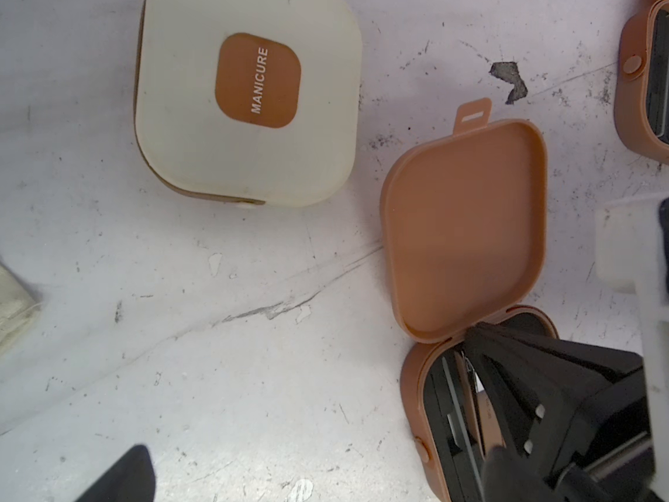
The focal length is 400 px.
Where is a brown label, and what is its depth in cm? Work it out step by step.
Position in the image: (260, 68)
Edge pixels: (251, 123), (264, 38)
Apparent span = sqrt((264 - 251)^2 + (123 - 38)^2) = 86 px
Actual span ≈ 4.0 cm
Distance from the camera = focal length * actual span / apparent span = 400 * 4.0 / 86 = 18.6 cm
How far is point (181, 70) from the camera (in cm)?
18.2
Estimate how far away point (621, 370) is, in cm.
16.9
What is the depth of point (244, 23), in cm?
19.1
